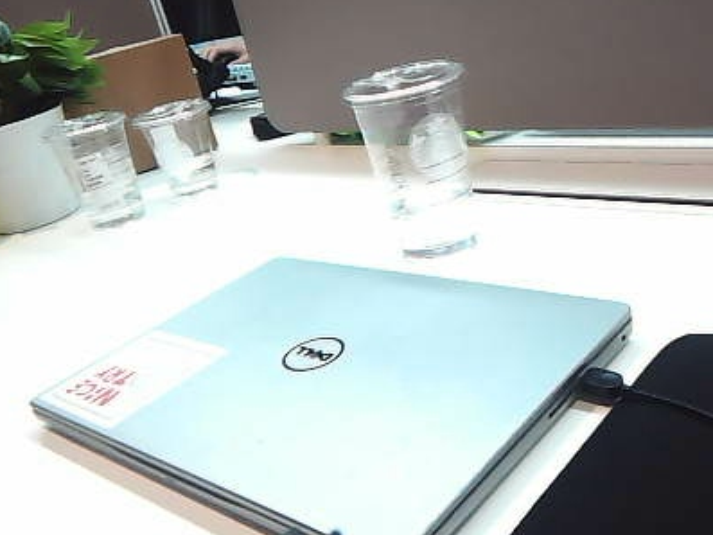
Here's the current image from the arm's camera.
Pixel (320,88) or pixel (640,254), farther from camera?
Pixel (320,88).

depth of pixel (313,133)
118.7 cm.

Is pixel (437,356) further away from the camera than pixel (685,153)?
No.

